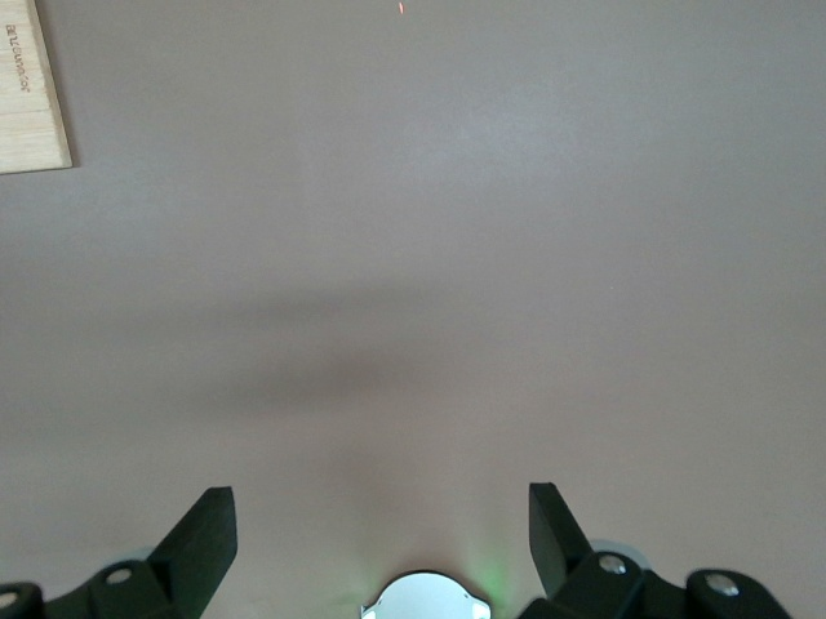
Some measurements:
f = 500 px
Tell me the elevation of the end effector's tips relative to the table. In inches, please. 19 inches
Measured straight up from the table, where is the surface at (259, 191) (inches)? 0 inches
